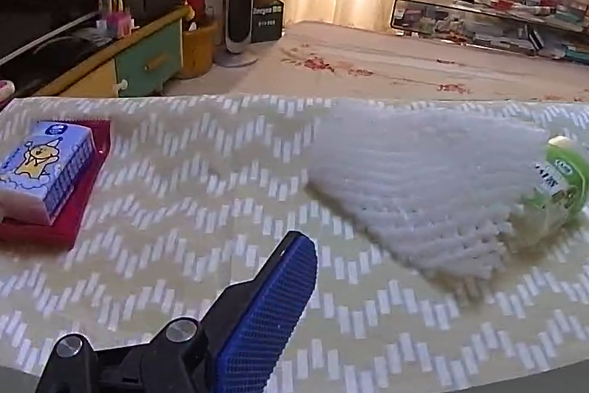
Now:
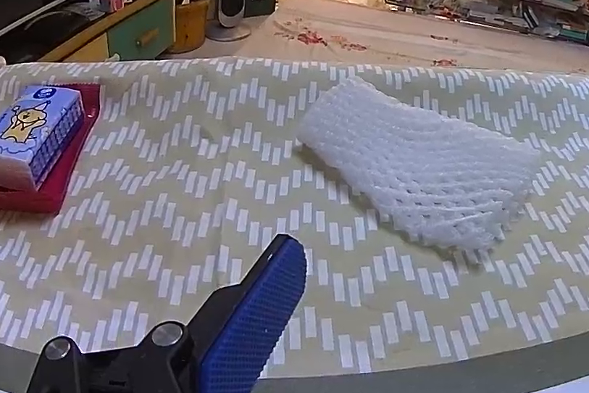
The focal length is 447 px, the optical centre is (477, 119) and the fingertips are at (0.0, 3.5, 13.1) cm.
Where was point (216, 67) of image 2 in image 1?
[222, 104]
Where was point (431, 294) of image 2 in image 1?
[433, 325]
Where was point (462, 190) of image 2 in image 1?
[465, 221]
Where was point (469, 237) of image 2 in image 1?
[471, 267]
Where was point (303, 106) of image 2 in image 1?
[308, 142]
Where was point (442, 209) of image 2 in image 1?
[445, 241]
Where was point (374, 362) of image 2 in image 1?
[377, 391]
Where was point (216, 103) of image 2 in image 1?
[224, 140]
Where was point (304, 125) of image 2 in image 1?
[310, 161]
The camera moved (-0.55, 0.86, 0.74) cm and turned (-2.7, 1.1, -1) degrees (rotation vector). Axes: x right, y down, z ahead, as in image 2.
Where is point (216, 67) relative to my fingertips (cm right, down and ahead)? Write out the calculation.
Same point in image 1: (222, 104)
Lens distortion: too large to triangulate
Depth by eye ≈ 27.1 cm
Right of the camera ≈ -18.2 cm
Down from the camera ≈ -3.7 cm
Offset = (right, down, depth) - fingertips = (-18.2, -3.7, 27.1) - (0.0, 3.5, 13.1) = (-18.2, -7.2, 14.0) cm
Between the fingers? no
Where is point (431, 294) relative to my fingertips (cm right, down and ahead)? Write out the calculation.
Same point in image 1: (433, 325)
Lens distortion: too large to triangulate
Depth by eye ≈ 19.7 cm
Right of the camera ≈ -2.2 cm
Down from the camera ≈ 8.2 cm
Offset = (right, down, depth) - fingertips = (-2.2, 8.2, 19.7) - (0.0, 3.5, 13.1) = (-2.2, 4.7, 6.6) cm
Between the fingers? no
